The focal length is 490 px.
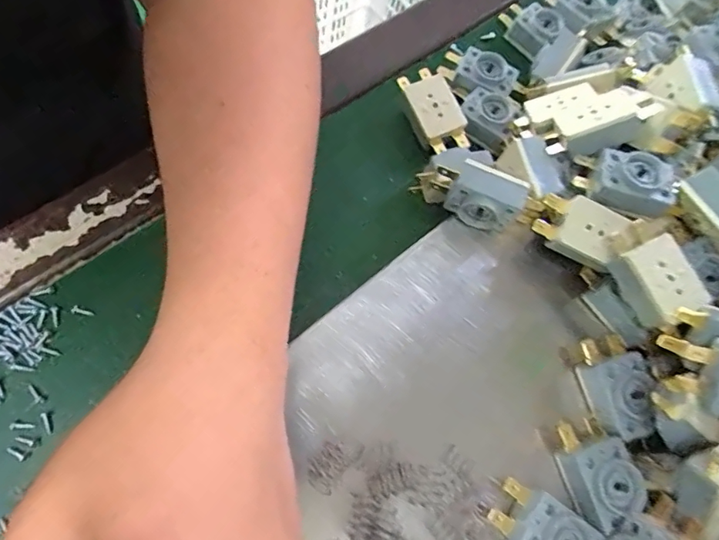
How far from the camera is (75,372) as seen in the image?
234mm

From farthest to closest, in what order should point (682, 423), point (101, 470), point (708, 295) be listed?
point (708, 295) → point (682, 423) → point (101, 470)

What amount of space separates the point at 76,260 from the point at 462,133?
0.221 m

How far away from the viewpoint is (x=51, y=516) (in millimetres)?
152

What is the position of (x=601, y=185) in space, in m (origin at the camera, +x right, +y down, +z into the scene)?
(0.118, -0.041, 0.241)

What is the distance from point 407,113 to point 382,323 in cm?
13.6

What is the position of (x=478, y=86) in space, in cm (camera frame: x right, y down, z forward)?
(7.3, -11.3, 30.3)

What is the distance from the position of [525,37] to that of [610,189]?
0.487 feet

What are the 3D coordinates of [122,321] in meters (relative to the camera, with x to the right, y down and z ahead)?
(-0.117, 0.025, 0.245)

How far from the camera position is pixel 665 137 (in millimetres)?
261

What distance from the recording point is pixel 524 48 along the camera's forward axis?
1.097 feet

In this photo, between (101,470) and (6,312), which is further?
(6,312)

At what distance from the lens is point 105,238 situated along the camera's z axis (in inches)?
10.09

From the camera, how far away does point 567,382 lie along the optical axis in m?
0.248

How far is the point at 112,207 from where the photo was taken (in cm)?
26.0

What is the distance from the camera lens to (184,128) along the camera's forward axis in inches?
8.86

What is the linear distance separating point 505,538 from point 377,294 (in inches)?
4.73

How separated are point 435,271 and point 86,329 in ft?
0.574

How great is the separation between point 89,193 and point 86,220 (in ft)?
0.049

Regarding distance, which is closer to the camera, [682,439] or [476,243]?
[682,439]

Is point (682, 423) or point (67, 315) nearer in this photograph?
point (682, 423)

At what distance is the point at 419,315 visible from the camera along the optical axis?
0.244 metres

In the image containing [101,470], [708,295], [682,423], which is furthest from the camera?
[708,295]
